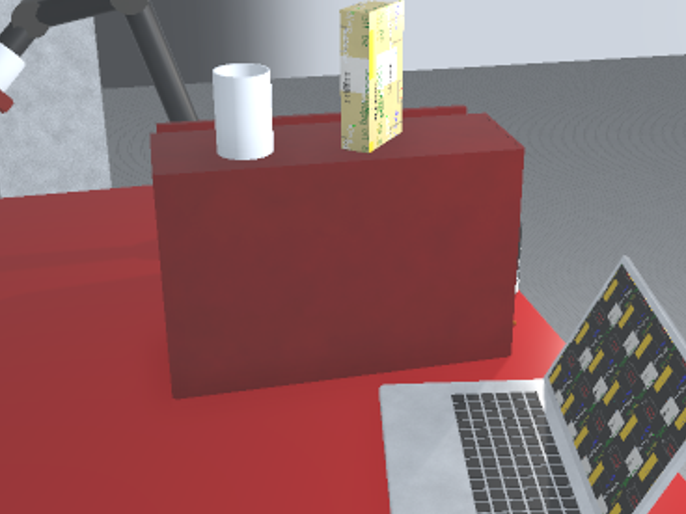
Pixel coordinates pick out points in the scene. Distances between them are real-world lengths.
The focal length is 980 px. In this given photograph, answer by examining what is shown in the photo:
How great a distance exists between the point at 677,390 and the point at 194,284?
580mm

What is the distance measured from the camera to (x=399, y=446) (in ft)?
3.803

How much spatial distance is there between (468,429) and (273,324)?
28.0 cm

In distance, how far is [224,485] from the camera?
1.123 meters

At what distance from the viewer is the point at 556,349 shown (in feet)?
4.504

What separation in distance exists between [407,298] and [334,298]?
0.097 meters

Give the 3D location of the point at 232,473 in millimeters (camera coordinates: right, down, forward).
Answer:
(-125, 246, 1141)

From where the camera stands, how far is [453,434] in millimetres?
1176

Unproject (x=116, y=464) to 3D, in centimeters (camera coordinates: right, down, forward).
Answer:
(-25.9, 23.8, 116.2)

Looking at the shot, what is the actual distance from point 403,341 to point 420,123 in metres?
0.296

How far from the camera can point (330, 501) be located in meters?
1.091

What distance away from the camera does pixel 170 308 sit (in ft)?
4.017

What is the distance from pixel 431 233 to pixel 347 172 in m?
0.143

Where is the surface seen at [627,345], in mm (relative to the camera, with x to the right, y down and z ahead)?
(328, 103, 1114)

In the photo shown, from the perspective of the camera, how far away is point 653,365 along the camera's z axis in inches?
41.17

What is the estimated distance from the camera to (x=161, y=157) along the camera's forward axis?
1.205 metres

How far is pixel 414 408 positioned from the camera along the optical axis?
122.7 cm
